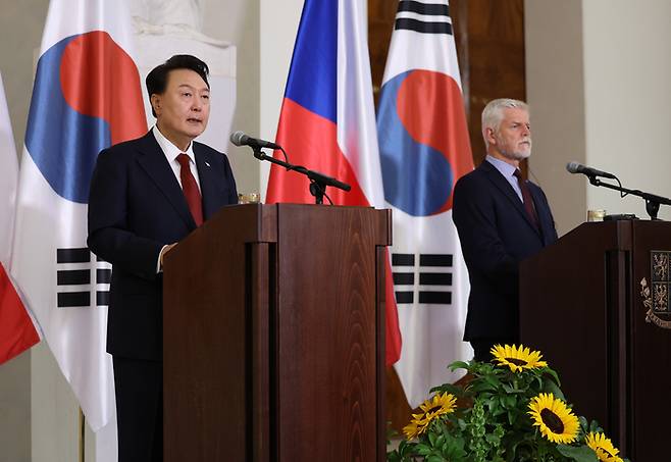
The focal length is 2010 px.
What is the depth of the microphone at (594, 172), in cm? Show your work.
Edges: (566, 168), (617, 177)
Physical size across the line of sight ≈ 17.7 cm
Size in pixels = sqrt((617 - 566)^2 + (177 - 168)^2) = 52 px
Depth = focal length * physical size / size in pixels = 2010 * 17.7 / 52 = 684.2 cm
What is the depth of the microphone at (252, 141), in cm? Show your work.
Edges: (231, 142), (281, 146)
Physical size across the line of sight ≈ 13.3 cm
Size in pixels = sqrt((281 - 231)^2 + (146 - 142)^2) = 50 px
Depth = focal length * physical size / size in pixels = 2010 * 13.3 / 50 = 534.7 cm
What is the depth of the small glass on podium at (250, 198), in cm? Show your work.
Edges: (238, 198), (260, 197)
Physical size across the line of sight ≈ 6.5 cm
Size in pixels = sqrt((260 - 238)^2 + (198 - 197)^2) = 22 px
Depth = focal length * physical size / size in pixels = 2010 * 6.5 / 22 = 593.9 cm
